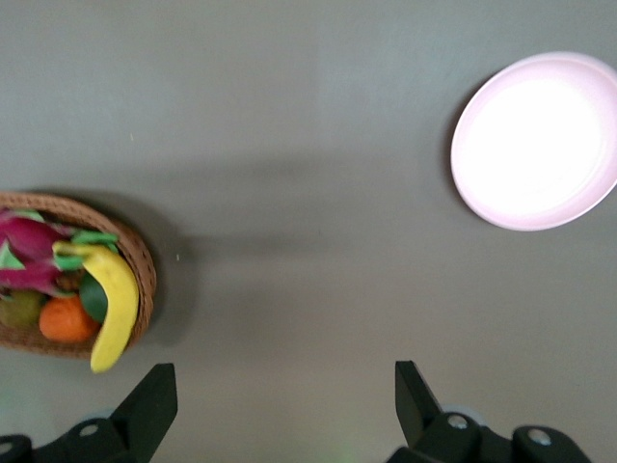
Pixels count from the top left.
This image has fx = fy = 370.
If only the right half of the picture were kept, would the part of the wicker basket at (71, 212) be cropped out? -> yes
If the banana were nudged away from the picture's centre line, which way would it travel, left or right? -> left
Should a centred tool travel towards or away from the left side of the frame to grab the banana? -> towards
